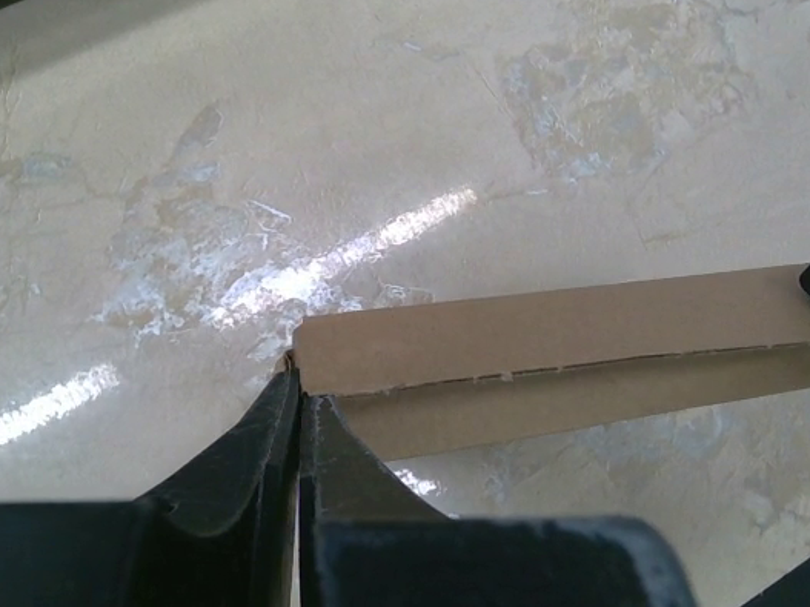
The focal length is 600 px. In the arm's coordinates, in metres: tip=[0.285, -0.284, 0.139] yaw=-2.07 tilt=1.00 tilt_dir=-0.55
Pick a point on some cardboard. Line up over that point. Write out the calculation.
Cardboard: at (491, 371)
Spot straight below the gripper: (288, 388)
Offset right in the image ≈ 0.045 m
Offset up in the image ≈ 0.004 m
Image right, in the arm's axes = (cos(yaw), sin(yaw)) = (cos(-2.07), sin(-2.07)) = (-0.479, -0.878)
Image up, in the arm's axes = (-sin(yaw), cos(yaw)) = (0.878, -0.479)
Move = offset right × image right + offset up × image up = 0.045 × (-0.479, -0.878) + 0.004 × (0.878, -0.479) = (-0.018, -0.041) m
Goal = tip + move = (0.285, -0.284) + (-0.018, -0.041) = (0.267, -0.325) m
Length of the move = √((-0.018)² + (-0.041)²) = 0.045 m
Lined up before the move (within 0.02 m)? 0.045 ≥ 0.02, so no
